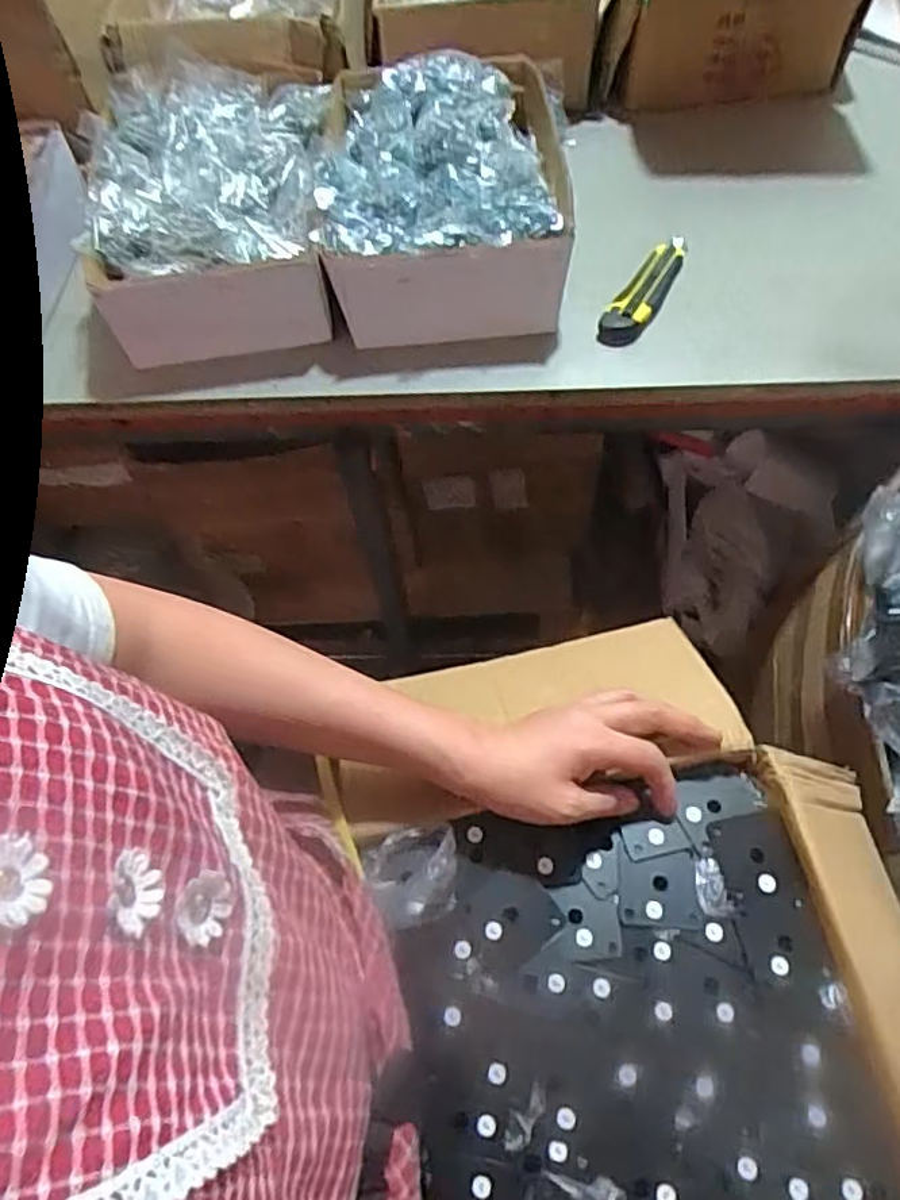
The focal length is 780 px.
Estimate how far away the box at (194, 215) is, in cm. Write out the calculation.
Edges: (206, 64), (204, 362)
Actual span ≈ 30.0 cm
Span in the image = √((206 − 204)² + (362 − 64)²) = 298 px
Depth = focal length × actual span ÷ span in the image = 780 × 30.0 ÷ 298 = 78.5 cm
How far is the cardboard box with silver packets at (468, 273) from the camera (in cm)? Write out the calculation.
Edges: (474, 59), (474, 342)
Actual span ≈ 28.1 cm
Span in the image = 342 − 59 = 283 px
Depth = focal length × actual span ÷ span in the image = 780 × 28.1 ÷ 283 = 77.4 cm
